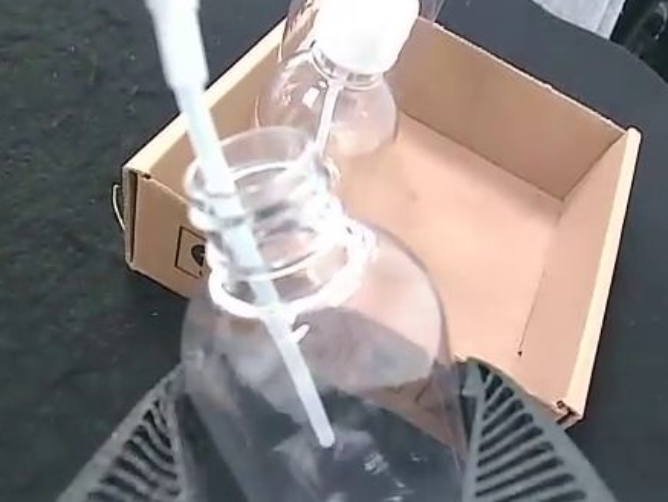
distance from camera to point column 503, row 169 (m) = 0.320
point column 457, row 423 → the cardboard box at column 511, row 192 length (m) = 0.218
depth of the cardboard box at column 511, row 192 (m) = 0.313
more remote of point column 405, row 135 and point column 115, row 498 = point column 405, row 135
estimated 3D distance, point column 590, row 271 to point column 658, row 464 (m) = 0.079
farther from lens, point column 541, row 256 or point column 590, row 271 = point column 541, row 256
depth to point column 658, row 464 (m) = 0.250
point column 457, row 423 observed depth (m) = 0.111
